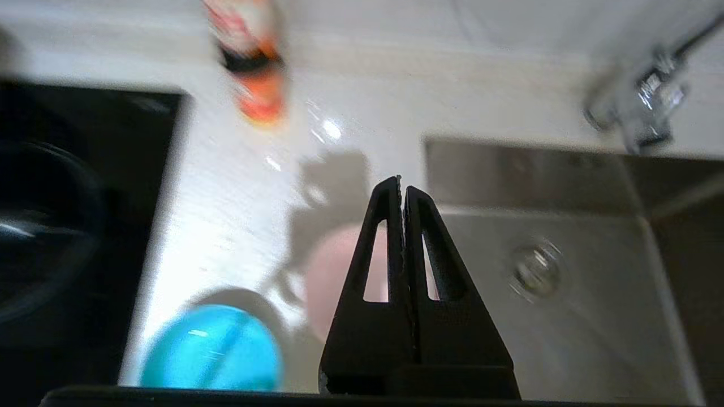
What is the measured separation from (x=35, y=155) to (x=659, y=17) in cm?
69.5

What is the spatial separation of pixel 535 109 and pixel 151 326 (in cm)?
51.2

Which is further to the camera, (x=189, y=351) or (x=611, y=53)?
(x=611, y=53)

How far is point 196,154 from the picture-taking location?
1.271 ft

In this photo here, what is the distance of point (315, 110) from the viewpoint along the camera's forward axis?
0.438 meters

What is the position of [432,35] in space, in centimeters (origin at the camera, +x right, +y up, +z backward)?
(8.6, 21.5, -45.5)

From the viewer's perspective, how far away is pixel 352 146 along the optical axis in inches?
16.72

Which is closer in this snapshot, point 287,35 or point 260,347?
point 260,347

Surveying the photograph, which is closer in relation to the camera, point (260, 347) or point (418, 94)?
point (260, 347)

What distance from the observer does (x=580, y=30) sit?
441mm

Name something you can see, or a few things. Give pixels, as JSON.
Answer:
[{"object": "pink bowl", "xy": [328, 277]}]

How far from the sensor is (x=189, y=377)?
0.305 meters

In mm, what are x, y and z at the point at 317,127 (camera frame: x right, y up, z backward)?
(-53, 94, -428)

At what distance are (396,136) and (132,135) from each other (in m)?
0.290

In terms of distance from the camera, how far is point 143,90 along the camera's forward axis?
1.354ft

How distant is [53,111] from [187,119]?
138 millimetres

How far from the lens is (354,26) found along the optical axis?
0.445 meters

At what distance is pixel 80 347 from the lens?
30.0 cm
